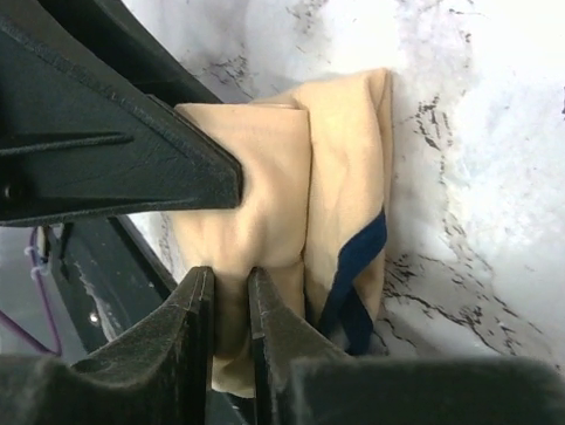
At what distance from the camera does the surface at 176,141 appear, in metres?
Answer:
around 0.130 metres
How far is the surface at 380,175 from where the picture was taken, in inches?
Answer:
around 4.8 inches
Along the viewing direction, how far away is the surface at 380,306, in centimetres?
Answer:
around 13.6 centimetres
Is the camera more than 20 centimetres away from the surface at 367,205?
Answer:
no
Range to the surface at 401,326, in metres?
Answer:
around 0.131 metres
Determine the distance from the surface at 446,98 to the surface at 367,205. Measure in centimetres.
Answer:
around 3.3 centimetres
